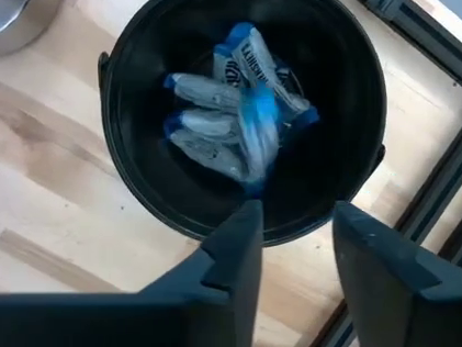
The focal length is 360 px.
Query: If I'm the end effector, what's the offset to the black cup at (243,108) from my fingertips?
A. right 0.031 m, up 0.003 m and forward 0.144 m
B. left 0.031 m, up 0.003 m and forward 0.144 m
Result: B
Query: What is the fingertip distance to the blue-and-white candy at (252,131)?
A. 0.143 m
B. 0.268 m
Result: A
